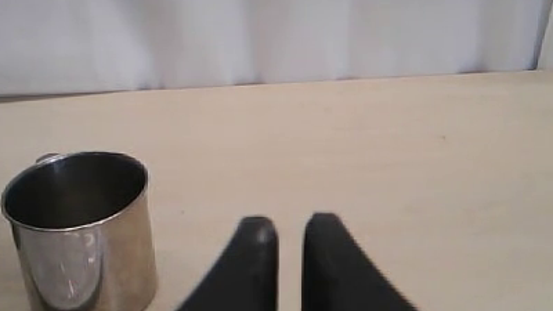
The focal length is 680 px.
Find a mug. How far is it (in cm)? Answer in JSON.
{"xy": [76, 209], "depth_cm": 44.1}
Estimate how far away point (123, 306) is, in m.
0.406
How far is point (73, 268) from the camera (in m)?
0.379
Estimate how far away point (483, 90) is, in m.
0.704
